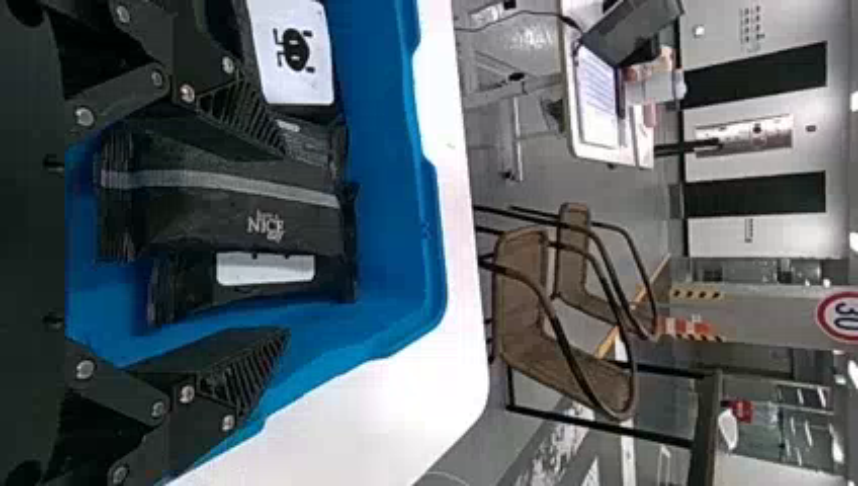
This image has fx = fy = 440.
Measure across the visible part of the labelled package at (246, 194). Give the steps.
Real span ≈ 15.0 cm
Edges: (98, 194), (351, 194)
Apparent span = 351 − 98 = 253 px
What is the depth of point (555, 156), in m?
3.022
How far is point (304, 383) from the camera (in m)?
0.234
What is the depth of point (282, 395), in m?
0.222
